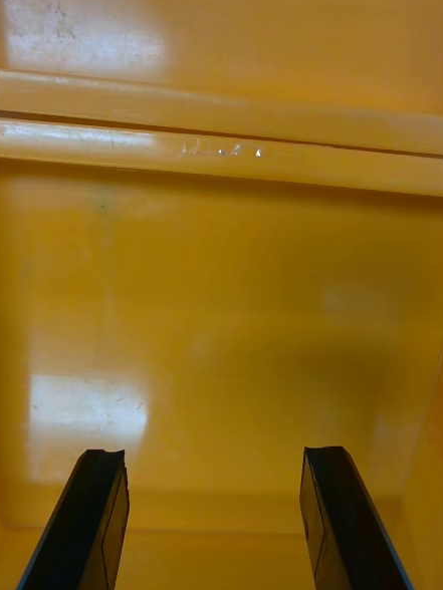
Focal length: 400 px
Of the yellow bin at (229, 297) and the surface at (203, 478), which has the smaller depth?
yellow bin at (229, 297)
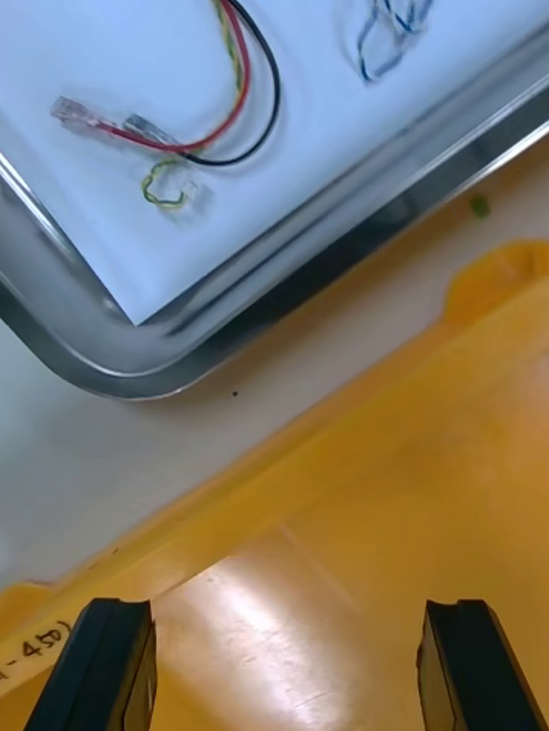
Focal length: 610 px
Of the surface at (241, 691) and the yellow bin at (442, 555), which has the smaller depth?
yellow bin at (442, 555)
